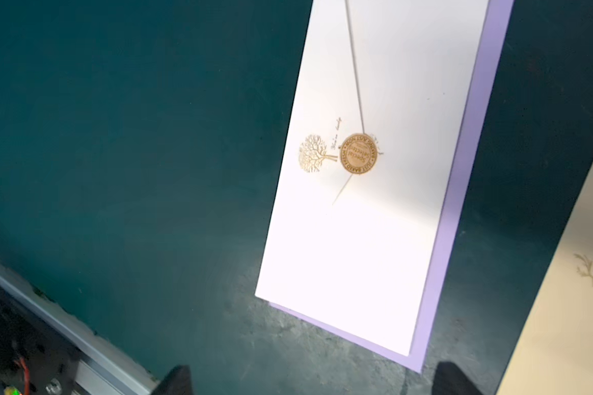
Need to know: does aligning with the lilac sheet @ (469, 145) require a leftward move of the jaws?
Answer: Nope
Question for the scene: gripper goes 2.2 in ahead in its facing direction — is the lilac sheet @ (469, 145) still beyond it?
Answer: Yep
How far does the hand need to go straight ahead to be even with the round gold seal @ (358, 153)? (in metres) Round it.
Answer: 0.16
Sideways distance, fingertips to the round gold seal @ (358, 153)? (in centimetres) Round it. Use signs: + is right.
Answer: 4
